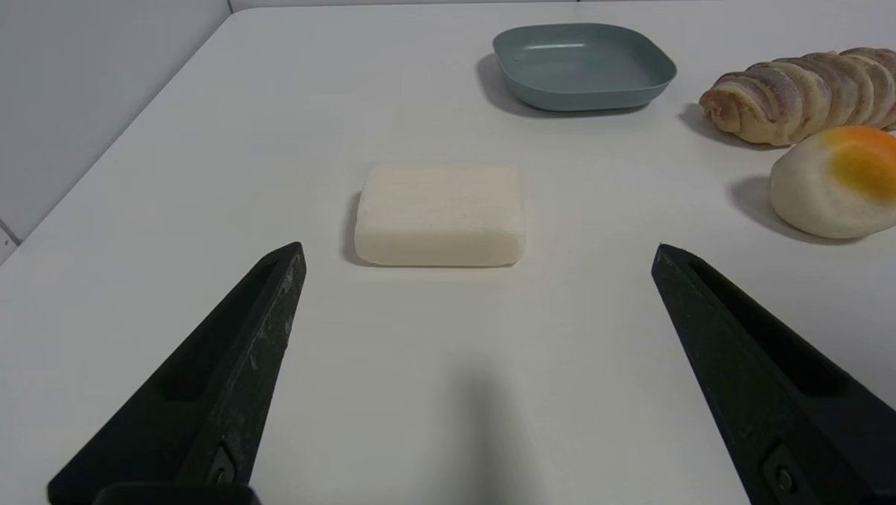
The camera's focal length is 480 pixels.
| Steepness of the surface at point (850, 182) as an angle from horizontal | 50 deg |
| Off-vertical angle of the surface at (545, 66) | 82 deg |
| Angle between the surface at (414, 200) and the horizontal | 3 deg |
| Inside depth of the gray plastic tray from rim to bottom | 0.02m |
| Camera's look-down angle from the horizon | 43 deg |
